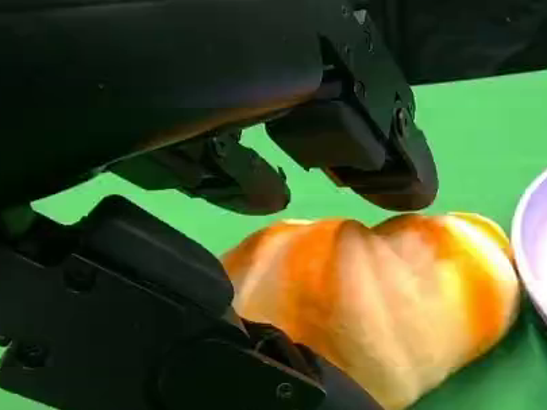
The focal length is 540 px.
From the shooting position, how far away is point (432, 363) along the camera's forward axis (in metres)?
0.135

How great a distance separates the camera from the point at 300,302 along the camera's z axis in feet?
0.451

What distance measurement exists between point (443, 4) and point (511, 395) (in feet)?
2.380

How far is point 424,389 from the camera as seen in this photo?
13.7 centimetres

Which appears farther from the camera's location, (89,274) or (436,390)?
(436,390)

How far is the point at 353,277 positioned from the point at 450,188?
0.503ft

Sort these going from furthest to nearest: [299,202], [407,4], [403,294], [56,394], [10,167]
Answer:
[407,4] > [299,202] > [403,294] > [56,394] > [10,167]

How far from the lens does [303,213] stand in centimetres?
27.8

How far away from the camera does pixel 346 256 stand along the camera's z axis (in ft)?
0.455

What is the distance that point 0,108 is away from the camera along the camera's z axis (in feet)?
0.193

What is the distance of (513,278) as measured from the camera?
0.501 feet

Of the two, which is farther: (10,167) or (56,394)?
(56,394)

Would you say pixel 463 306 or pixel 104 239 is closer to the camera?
pixel 104 239

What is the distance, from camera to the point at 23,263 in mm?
80

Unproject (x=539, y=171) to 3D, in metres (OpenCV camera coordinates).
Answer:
(0.137, -0.018, 0.263)

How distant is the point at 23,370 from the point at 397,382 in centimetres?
8.7

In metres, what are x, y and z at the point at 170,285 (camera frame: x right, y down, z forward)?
(-0.017, 0.014, 0.091)

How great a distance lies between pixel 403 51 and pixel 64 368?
2.628 ft

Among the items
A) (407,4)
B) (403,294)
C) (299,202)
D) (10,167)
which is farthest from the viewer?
(407,4)

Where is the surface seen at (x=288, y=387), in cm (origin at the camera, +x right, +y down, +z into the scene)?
(0.3, 3.2, 9.2)

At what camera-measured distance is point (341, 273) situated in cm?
13.6

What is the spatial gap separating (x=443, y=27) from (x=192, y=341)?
784 mm
